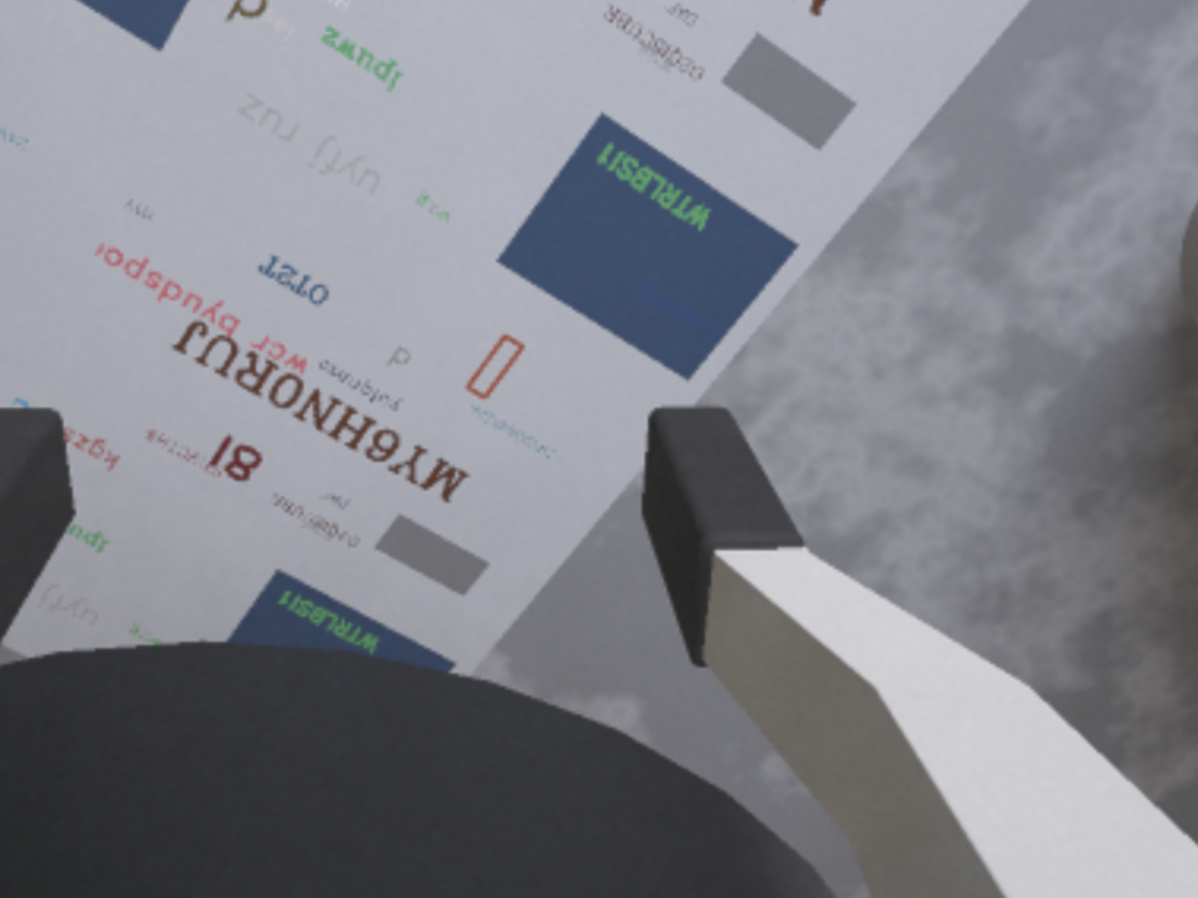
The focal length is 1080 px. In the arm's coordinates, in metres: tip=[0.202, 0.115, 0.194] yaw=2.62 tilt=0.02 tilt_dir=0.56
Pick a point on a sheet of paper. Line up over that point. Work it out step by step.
Sheet of paper: at (349, 55)
Going straight down, the gripper lands at: (396, 214)
Error right in the picture ~ -0.009 m
Error up in the picture ~ 0.034 m
Picture right, in the arm's axes = (cos(yaw), sin(yaw)) = (cos(2.62), sin(2.62)) = (-0.867, 0.498)
Picture up, in the arm's axes = (-sin(yaw), cos(yaw)) = (-0.498, -0.867)
Move = error right * picture right + error up * picture up = -0.009 * (-0.867, 0.498) + 0.034 * (-0.498, -0.867) = (-0.009, -0.034) m
Goal = tip + move = (0.202, 0.115) + (-0.009, -0.034) = (0.193, 0.081) m
Distance to move = sqrt((-0.009)**2 + (-0.034)**2) = 0.035 m
Lined up to begin with (within 0.02 m)? 0.035 >= 0.02, so no
